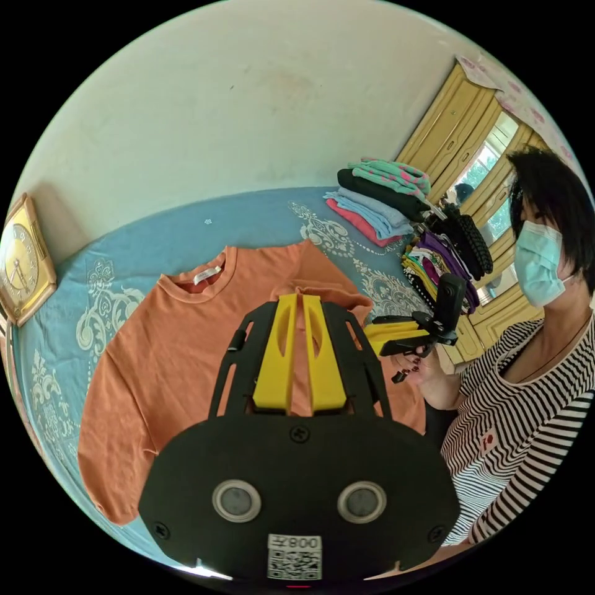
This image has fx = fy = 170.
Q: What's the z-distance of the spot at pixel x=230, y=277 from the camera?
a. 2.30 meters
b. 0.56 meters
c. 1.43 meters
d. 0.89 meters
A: b. 0.56 meters
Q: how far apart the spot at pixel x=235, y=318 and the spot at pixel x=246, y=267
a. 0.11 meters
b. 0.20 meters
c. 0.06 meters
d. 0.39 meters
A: b. 0.20 meters
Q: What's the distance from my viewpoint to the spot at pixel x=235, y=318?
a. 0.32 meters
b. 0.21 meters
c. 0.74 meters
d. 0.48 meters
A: d. 0.48 meters
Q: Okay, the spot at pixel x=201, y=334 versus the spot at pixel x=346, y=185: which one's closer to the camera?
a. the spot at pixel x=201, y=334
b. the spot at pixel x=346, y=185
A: a. the spot at pixel x=201, y=334
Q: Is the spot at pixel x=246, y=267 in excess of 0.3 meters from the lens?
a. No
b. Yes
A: b. Yes
